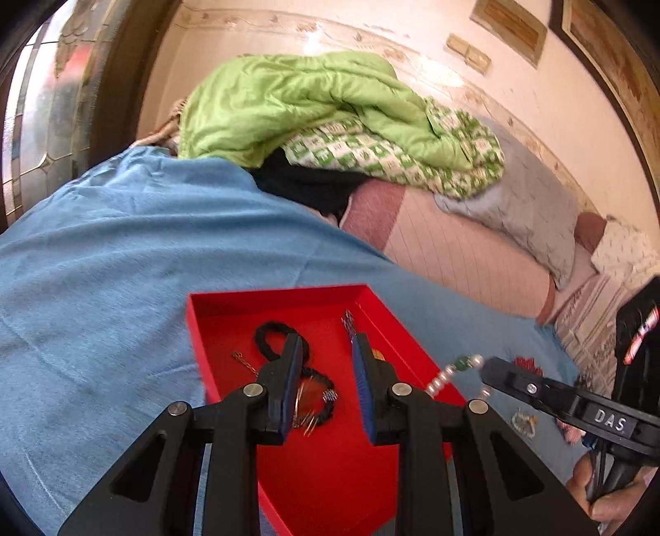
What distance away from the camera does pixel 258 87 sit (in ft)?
1.446

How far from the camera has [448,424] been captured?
6.1 cm

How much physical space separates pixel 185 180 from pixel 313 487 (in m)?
0.521

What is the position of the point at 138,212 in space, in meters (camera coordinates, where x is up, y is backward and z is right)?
(0.091, -0.284, -0.274)

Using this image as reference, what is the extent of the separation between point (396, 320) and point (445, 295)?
0.928 ft

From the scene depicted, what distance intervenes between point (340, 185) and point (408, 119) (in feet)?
0.797

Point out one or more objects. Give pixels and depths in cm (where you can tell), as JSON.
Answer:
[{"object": "red tray", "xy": [268, 295], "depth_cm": 25.9}, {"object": "thin chain", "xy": [241, 361]}, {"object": "pearl strand", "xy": [449, 373]}, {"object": "gold pendant", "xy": [306, 414], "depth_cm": 19.4}, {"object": "green quilt", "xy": [297, 103], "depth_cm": 47.1}]

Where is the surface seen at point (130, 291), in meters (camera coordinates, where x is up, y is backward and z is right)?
(-0.016, -0.199, -0.200)

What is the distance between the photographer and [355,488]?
0.150 meters

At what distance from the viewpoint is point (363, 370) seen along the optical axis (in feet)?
0.302

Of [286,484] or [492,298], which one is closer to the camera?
[286,484]

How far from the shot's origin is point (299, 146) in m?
0.520

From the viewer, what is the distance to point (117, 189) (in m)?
0.289

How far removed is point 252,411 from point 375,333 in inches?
10.69

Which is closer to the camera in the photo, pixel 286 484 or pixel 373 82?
pixel 286 484

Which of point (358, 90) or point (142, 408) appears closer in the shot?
point (142, 408)

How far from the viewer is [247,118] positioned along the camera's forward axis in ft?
1.421

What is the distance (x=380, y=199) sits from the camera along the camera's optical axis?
555 mm
